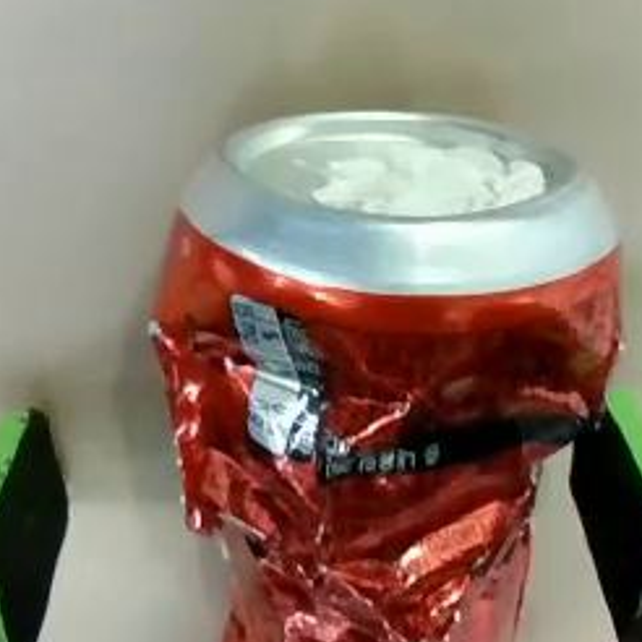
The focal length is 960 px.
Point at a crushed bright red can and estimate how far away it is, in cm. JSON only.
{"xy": [384, 319], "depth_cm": 10.0}
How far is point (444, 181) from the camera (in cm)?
10.9
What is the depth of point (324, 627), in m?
0.120
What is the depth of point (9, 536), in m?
0.118
